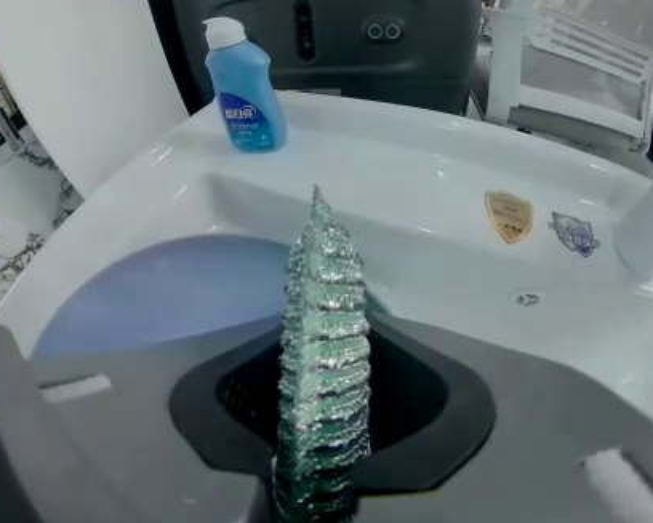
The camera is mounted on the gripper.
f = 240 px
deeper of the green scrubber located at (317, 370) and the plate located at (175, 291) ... the plate
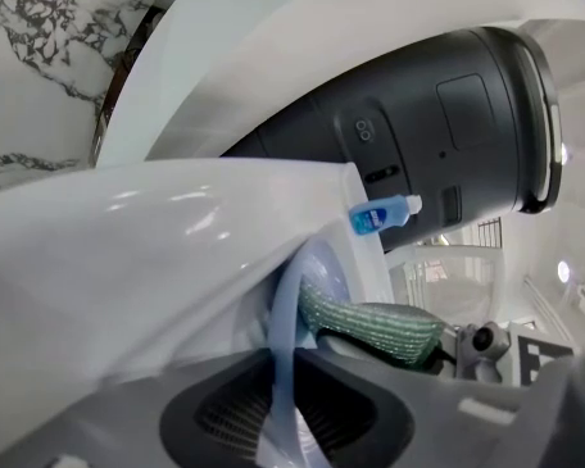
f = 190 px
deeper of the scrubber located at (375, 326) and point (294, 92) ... point (294, 92)
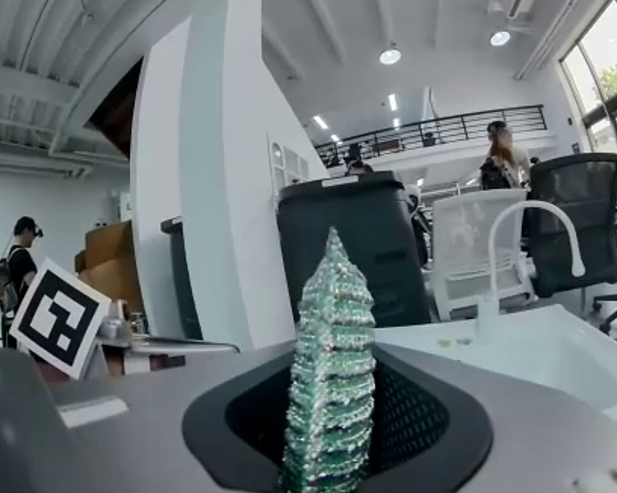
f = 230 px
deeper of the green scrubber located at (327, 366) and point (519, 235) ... point (519, 235)
